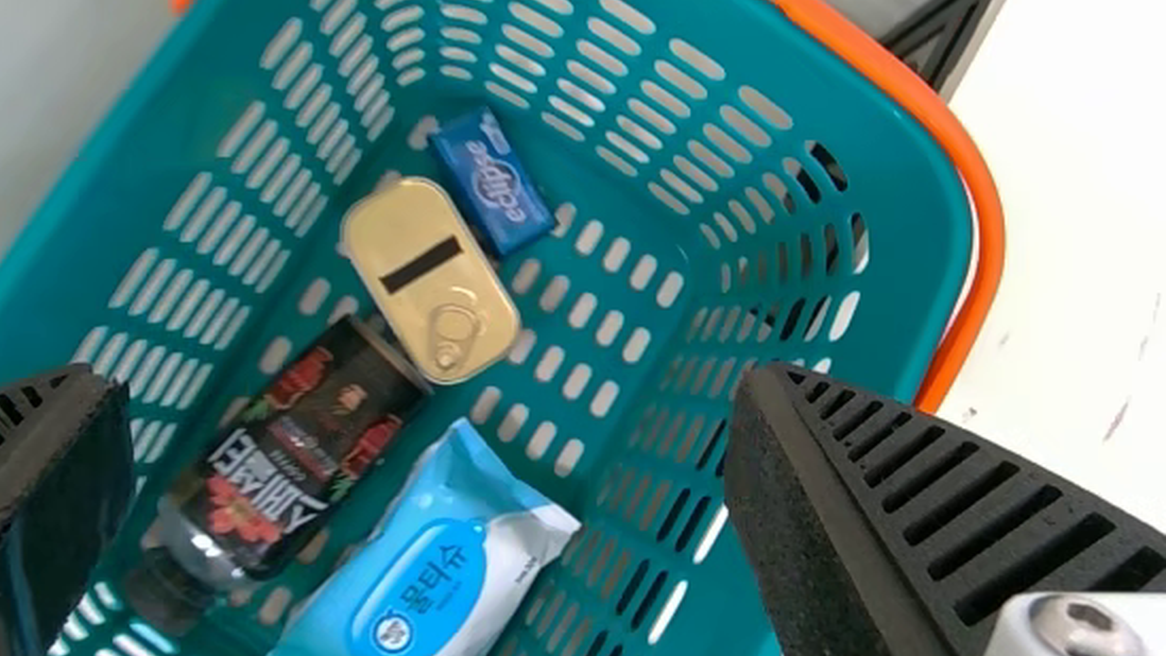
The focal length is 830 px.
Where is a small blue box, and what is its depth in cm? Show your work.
Position in the image: (491, 181)
Opposite edges: (455, 121), (524, 243)
Apparent size = √((524 − 455)² + (243 − 121)²) = 140 px
Physical size ≈ 7.5 cm
Depth = focal length × physical size / apparent size = 830 × 7.5 / 140 = 44.5 cm
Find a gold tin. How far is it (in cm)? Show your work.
Position in the image: (430, 281)
Opposite edges: (375, 192), (486, 366)
Apparent size = √((486 − 375)² + (366 − 192)²) = 206 px
Physical size ≈ 10.1 cm
Depth = focal length × physical size / apparent size = 830 × 10.1 / 206 = 40.7 cm
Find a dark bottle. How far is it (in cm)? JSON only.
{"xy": [292, 468], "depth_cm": 37.0}
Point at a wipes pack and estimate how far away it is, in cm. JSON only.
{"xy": [425, 593], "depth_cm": 38.3}
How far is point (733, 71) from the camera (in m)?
0.331
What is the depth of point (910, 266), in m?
0.290
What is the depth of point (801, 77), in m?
0.312
